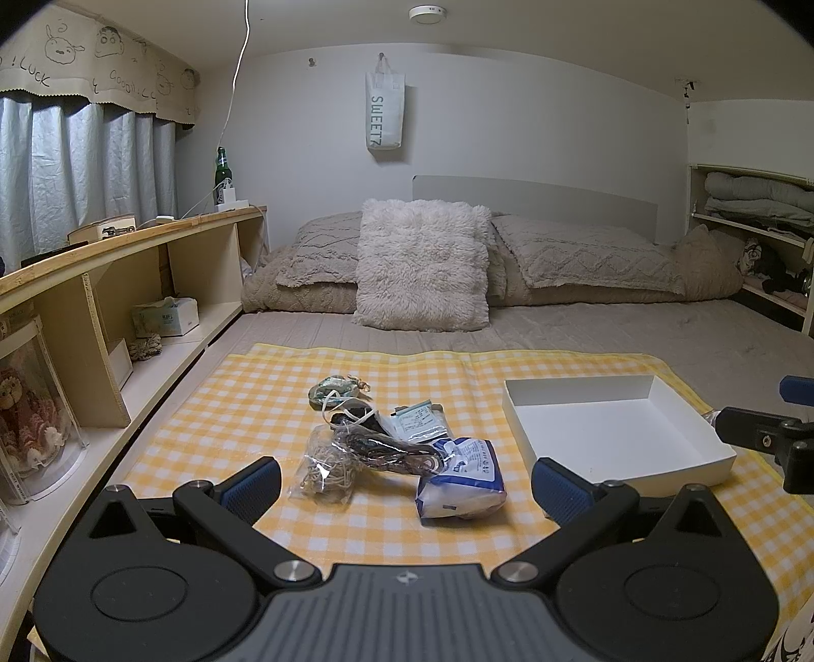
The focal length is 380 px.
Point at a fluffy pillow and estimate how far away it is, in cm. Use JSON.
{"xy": [423, 265], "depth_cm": 94.8}
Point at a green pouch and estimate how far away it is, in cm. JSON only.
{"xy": [331, 391], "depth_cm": 62.3}
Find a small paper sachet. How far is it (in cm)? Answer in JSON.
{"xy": [420, 420], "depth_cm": 56.3}
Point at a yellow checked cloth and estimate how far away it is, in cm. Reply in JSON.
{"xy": [244, 408], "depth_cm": 60.2}
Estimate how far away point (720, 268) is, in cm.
115.8
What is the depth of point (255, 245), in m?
1.291
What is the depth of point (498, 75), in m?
1.112
